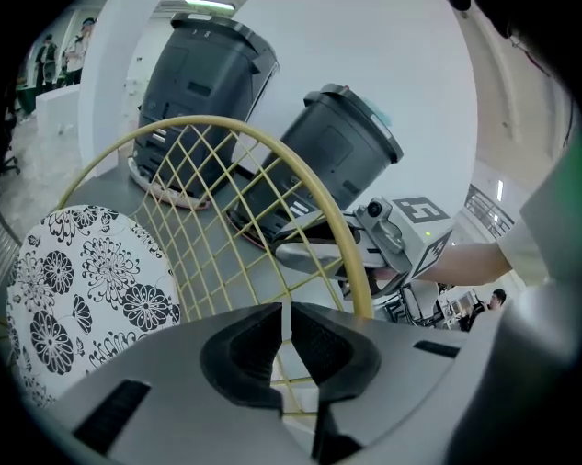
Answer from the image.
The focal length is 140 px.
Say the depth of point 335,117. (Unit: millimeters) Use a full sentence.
The distance between the lens and point 335,117 is 486 mm.
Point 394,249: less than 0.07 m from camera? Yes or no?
no
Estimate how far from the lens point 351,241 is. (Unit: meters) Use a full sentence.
The distance from the camera to point 351,241 is 0.094 m.
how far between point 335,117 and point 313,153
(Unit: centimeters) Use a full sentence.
The segment joining point 335,117 and point 313,153 has a length of 18.7 cm.
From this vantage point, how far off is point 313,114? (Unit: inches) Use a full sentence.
The estimated depth of point 313,114 from the camera is 20.0 in.
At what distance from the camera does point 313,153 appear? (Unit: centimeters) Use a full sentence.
Point 313,153 sits 59.8 cm from the camera.
